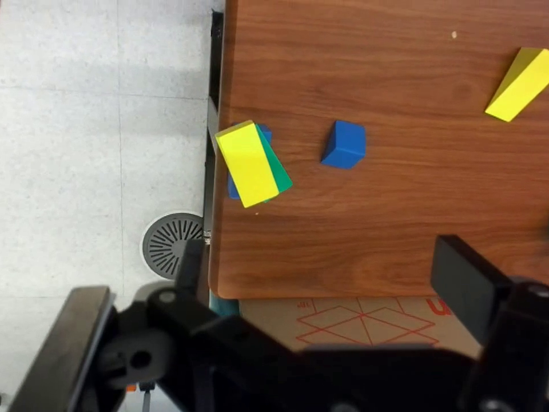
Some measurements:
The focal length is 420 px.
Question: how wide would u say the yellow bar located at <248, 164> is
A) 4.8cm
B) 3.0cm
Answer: B)

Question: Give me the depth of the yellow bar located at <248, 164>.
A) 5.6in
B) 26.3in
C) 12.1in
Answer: C)

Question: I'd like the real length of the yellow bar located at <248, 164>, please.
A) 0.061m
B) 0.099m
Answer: A)

